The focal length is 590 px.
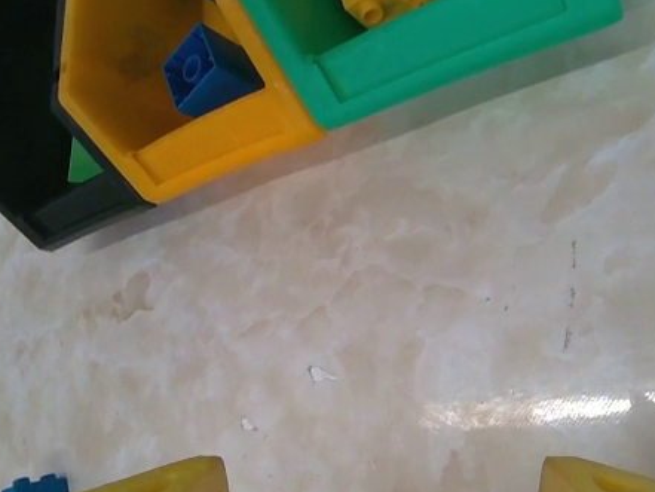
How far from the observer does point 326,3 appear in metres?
0.25

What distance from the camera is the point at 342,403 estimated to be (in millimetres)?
253

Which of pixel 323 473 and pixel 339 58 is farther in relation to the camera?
pixel 323 473

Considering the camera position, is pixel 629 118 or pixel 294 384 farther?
pixel 294 384

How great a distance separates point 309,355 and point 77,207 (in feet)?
0.59

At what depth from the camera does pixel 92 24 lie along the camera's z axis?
0.31m

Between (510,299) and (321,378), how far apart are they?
9.6 cm

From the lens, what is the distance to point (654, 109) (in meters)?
0.19

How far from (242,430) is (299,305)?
0.228 ft

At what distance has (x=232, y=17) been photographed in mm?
227

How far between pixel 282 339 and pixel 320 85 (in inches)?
4.74

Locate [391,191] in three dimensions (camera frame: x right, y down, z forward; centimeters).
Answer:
(2.8, -2.4, 25.5)

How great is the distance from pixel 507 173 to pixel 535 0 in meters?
0.06

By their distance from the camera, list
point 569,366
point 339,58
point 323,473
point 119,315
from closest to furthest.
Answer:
point 569,366
point 339,58
point 323,473
point 119,315

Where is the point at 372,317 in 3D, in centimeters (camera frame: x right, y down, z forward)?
(1.9, 3.1, 25.0)

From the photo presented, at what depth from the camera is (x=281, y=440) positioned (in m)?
0.27

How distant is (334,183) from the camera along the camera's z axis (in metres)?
0.28

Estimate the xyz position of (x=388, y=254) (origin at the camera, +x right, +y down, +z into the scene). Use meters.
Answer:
(0.026, 0.004, 0.250)

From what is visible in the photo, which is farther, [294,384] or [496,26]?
[294,384]

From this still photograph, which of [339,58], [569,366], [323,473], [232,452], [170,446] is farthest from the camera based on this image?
[170,446]

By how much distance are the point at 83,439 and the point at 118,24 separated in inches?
9.89

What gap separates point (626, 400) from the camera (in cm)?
17.8

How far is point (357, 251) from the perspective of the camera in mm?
262
